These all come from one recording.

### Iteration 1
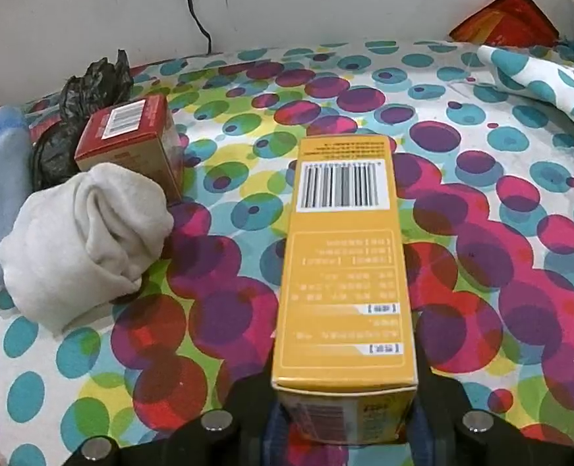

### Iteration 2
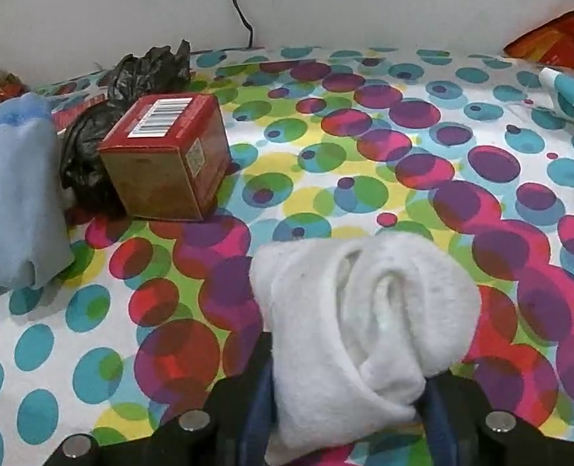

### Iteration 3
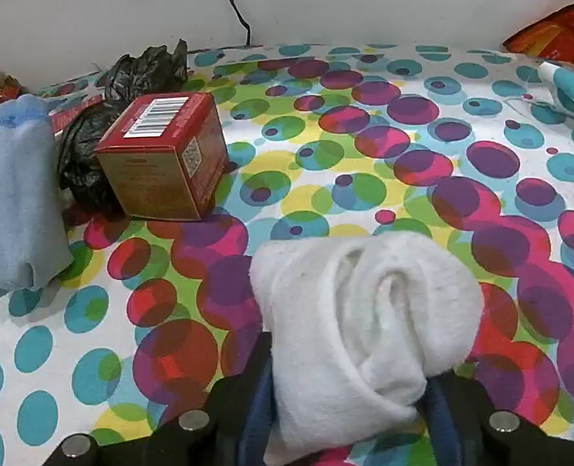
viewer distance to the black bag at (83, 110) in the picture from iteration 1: 205 mm.
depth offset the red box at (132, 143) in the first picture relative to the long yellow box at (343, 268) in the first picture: 77 mm.
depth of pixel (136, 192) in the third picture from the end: 145 mm.
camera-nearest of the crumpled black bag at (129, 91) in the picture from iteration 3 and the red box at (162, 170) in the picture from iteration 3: The red box.
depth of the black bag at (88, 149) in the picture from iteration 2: 171 mm.
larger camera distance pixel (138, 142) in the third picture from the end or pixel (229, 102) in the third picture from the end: Pixel (229, 102) in the third picture from the end.
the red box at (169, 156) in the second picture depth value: 157 mm.
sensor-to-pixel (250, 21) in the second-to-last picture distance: 294 mm.
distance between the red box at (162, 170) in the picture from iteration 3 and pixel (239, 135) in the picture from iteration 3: 74 mm.
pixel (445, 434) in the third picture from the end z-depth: 65 mm.
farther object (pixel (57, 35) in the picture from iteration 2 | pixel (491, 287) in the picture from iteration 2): Pixel (57, 35) in the picture from iteration 2.
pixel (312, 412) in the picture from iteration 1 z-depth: 85 mm.
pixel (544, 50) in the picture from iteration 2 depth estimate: 241 mm.
